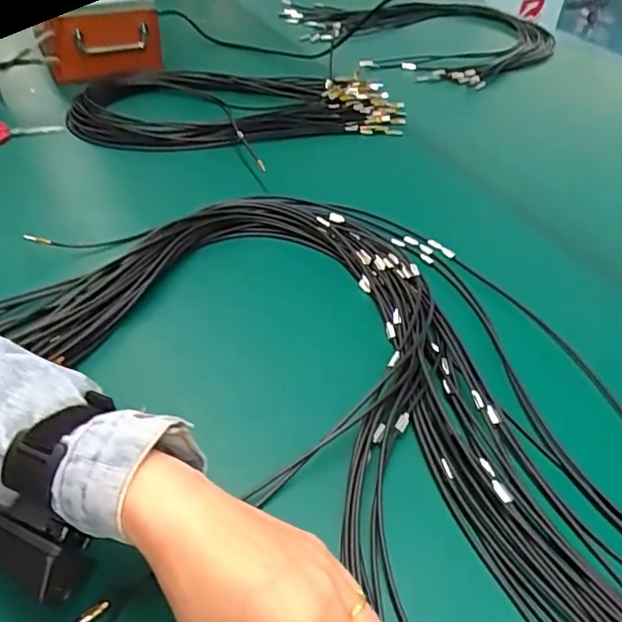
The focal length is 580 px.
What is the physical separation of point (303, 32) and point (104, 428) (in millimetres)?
1144

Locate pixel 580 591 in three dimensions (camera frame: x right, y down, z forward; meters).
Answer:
(0.169, 0.176, 0.365)

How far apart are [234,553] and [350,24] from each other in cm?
124.9

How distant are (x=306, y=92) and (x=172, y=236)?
0.44m

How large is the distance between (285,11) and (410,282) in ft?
3.02

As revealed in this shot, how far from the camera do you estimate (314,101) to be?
3.016 feet

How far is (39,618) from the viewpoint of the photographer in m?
0.34

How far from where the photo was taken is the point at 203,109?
0.92m

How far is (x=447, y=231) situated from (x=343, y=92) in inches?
11.12

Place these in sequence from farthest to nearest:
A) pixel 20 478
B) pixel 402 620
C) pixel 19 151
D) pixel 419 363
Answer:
pixel 19 151, pixel 419 363, pixel 402 620, pixel 20 478

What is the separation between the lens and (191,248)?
0.62 metres

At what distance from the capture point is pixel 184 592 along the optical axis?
0.858ft

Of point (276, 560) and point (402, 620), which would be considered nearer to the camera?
point (276, 560)

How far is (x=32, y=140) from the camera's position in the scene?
79.5 cm

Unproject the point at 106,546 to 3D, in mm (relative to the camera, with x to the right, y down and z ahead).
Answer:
(-127, 146, 359)

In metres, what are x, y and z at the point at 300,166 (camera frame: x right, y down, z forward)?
(-0.015, -0.218, 0.874)

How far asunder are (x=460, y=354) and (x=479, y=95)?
2.534ft

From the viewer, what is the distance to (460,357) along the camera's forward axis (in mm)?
514

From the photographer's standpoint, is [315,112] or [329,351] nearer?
[329,351]

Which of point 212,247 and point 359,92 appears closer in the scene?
point 212,247

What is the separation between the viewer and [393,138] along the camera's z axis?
0.88 meters

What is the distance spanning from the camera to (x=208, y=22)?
58.21 inches

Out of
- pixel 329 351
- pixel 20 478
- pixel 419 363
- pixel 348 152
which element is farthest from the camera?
pixel 348 152
